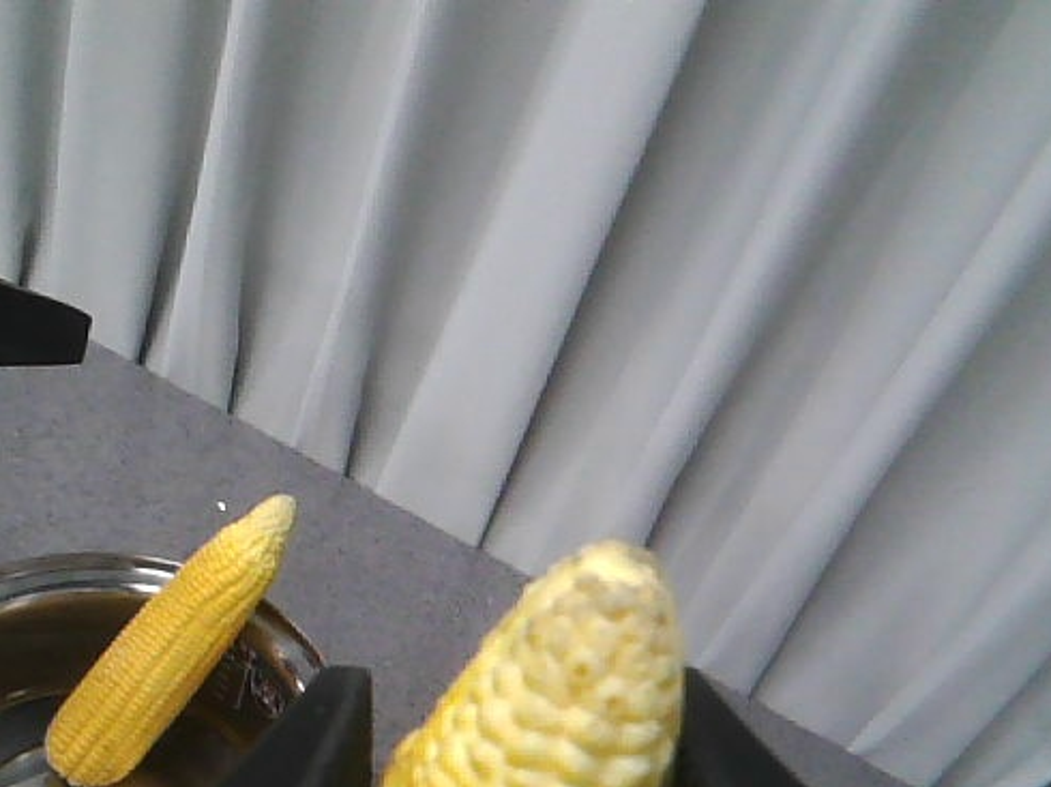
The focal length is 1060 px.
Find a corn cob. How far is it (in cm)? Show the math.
Pixel: (142, 680)
Opposite edges: (62, 778), (292, 500)
Apparent span = sqrt((292 - 62)^2 + (778 - 500)^2) = 361 px
True span: about 18.6 cm
Depth = focal length * true span / apparent span = 1060 * 18.6 / 361 = 54.6 cm
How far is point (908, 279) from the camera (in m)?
0.671
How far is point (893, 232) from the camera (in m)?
0.661
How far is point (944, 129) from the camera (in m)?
0.621
